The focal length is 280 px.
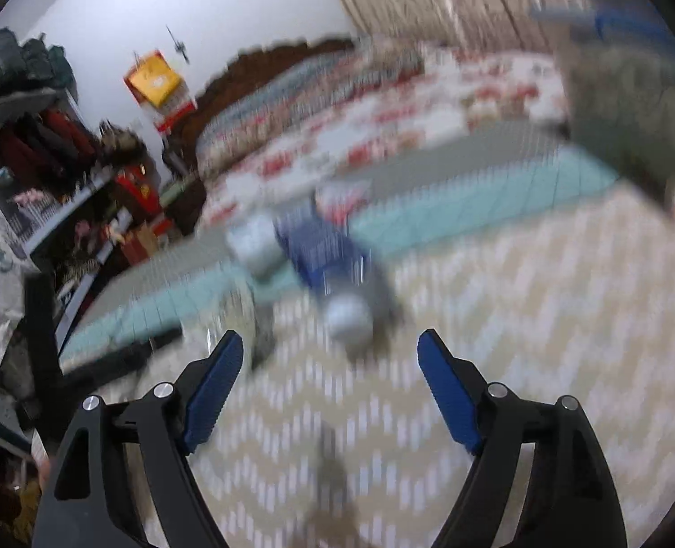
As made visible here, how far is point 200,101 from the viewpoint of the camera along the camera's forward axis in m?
1.638

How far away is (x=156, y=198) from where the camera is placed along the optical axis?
1651mm

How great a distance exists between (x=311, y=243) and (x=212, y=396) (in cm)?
12.6

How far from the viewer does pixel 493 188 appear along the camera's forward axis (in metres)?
0.233

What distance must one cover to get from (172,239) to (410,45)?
79.27 inches

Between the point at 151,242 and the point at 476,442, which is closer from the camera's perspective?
the point at 476,442

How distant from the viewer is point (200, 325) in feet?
0.851

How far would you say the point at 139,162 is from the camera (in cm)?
166.6

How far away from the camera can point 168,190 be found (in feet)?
5.223

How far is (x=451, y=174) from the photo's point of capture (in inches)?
10.98

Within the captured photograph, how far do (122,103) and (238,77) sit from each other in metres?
1.011

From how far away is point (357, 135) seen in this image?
72.2 centimetres

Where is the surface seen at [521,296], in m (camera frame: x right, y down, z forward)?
(0.117, 0.015, 0.147)

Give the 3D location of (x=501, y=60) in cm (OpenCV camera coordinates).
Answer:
(70.0, -88.6, 74.7)

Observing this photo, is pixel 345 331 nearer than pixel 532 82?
Yes

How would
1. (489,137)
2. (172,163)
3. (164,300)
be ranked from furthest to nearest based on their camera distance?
(172,163) > (164,300) > (489,137)

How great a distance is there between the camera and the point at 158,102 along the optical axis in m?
1.471

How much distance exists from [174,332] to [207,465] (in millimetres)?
111

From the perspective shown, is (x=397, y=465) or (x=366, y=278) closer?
(x=397, y=465)

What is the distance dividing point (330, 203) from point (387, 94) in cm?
96.2

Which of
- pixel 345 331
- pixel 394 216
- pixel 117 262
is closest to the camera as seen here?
pixel 345 331

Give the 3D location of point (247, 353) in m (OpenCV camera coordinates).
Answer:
(-0.072, 0.064, 0.208)

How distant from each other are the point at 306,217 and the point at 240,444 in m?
0.178
